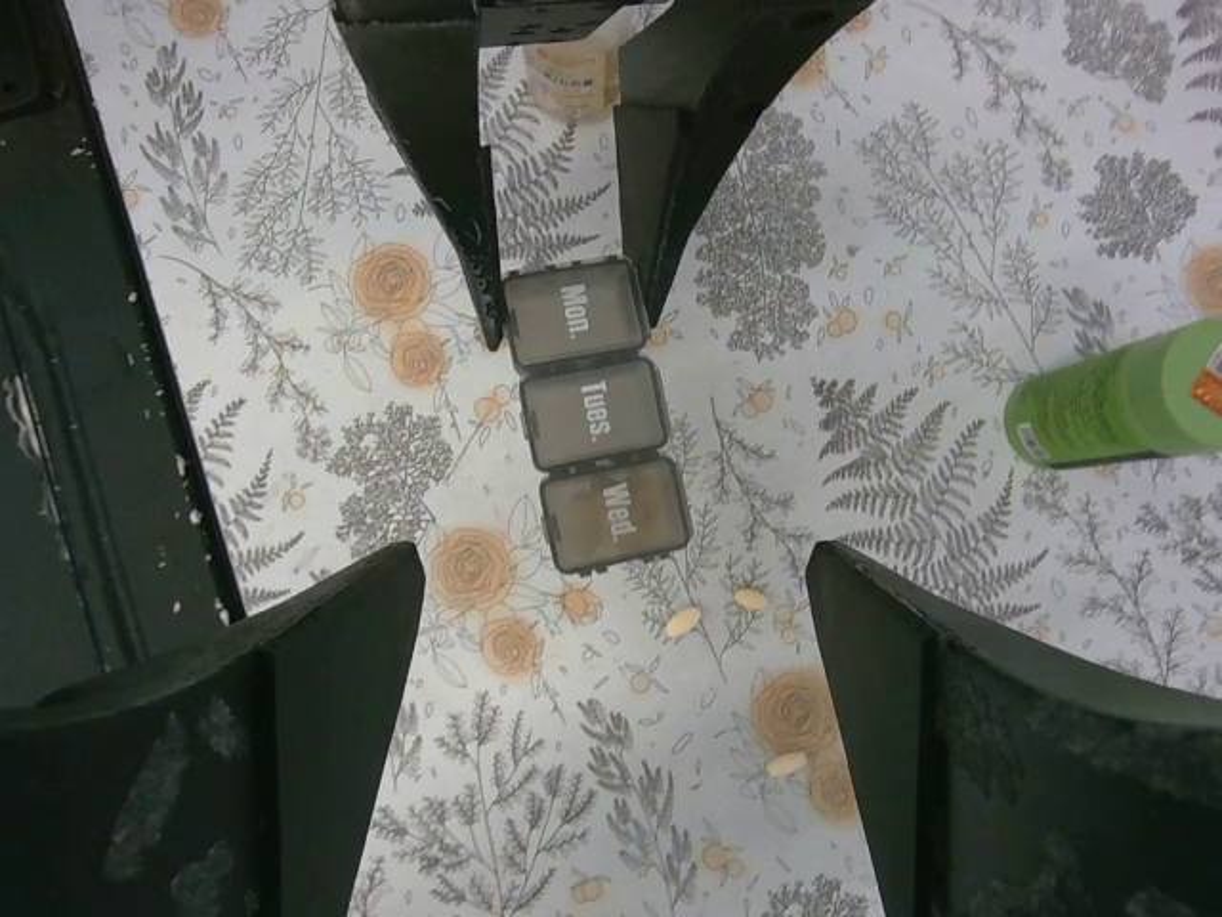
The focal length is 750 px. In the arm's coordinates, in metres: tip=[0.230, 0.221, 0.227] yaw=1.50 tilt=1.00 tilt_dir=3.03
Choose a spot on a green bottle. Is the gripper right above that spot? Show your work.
Green bottle: pixel (1135, 402)
Going straight down, the gripper lands at: (602, 564)
Offset right in the picture ≈ 0.206 m
Offset up in the picture ≈ 0.059 m
Picture right, in the arm's axes = (cos(yaw), sin(yaw)) = (cos(1.50), sin(1.50)) = (0.071, 0.997)
Picture up, in the arm's axes = (-sin(yaw), cos(yaw)) = (-0.997, 0.071)
Move = offset right · picture right + offset up · picture up = 0.206 · (0.071, 0.997) + 0.059 · (-0.997, 0.071) = (-0.044, 0.210) m
Target = tip + move = (0.230, 0.221) + (-0.044, 0.210) = (0.186, 0.431) m
Length of the move = √((-0.044)² + 0.210²) = 0.215 m
Lined up (within 0.02 m)? 0.215 ≥ 0.02, so no
